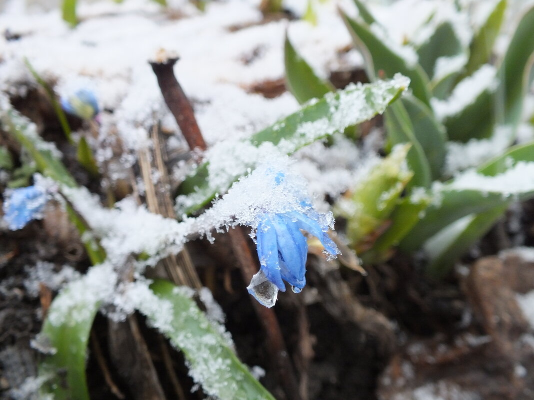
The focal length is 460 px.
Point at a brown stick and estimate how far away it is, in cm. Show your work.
Position in the image: (178, 102)
Endpoints: (159, 62), (201, 149)
Size in the image = √((201 − 159)² + (149 − 62)²) = 97 px
True size ≈ 2.3 cm
Depth = focal length × true size / size in the image = 460 × 2.3 / 97 = 10.9 cm
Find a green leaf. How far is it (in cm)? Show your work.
Position in the image: (305, 129)
Endpoints: (179, 193), (405, 78)
Size in the image = √((405 − 179)² + (193 − 78)²) = 254 px
True size ≈ 5.4 cm
Depth = focal length × true size / size in the image = 460 × 5.4 / 254 = 9.8 cm
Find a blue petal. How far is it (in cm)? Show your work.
Position in the image: (269, 252)
Endpoints: (264, 217), (281, 290)
Size in the image = √((281 − 264)² + (290 − 217)²) = 75 px
True size ≈ 1.2 cm
Depth = focal length × true size / size in the image = 460 × 1.2 / 75 = 7.4 cm
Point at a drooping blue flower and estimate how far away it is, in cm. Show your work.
Position in the image: (286, 242)
Endpoints: (270, 306), (300, 186)
Size in the image = √((300 − 270)² + (306 − 186)²) = 124 px
True size ≈ 2.0 cm
Depth = focal length × true size / size in the image = 460 × 2.0 / 124 = 7.4 cm
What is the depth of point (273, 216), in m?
0.076
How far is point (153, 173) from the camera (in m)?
0.125
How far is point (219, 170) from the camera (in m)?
0.104
